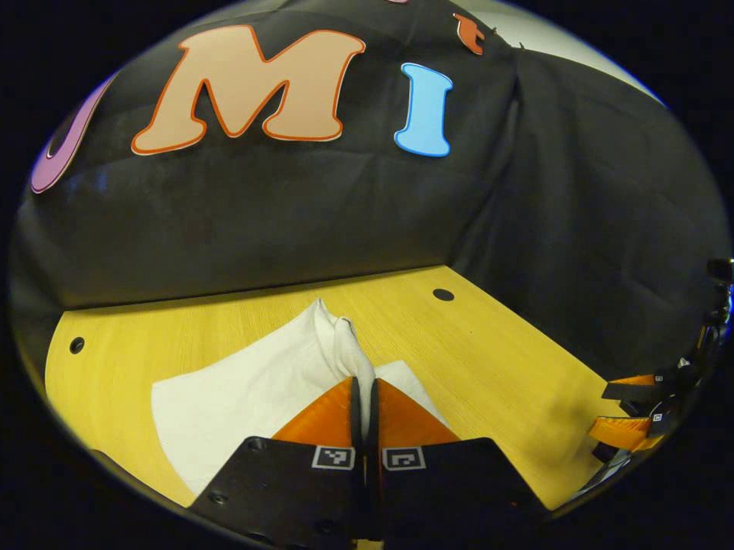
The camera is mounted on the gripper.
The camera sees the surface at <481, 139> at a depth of 19.3 inches.
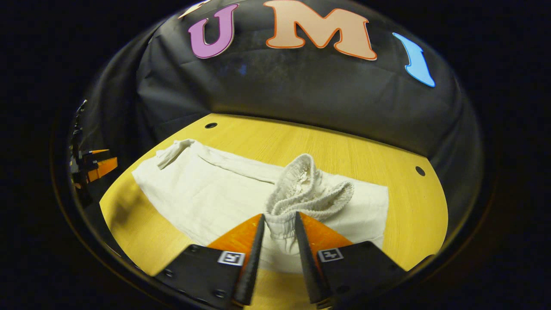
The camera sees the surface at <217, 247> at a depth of 2.7 inches.
